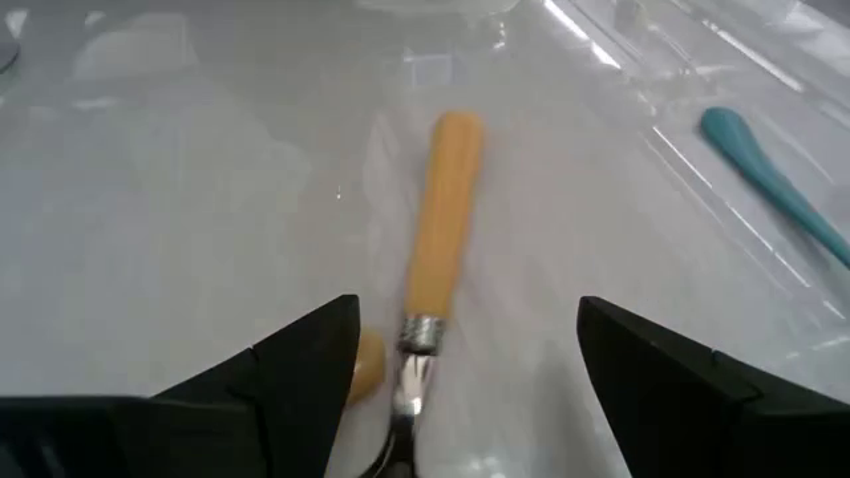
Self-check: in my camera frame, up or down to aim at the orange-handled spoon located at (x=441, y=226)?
Should be up.

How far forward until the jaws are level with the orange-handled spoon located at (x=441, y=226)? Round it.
About 3 cm, forward only.

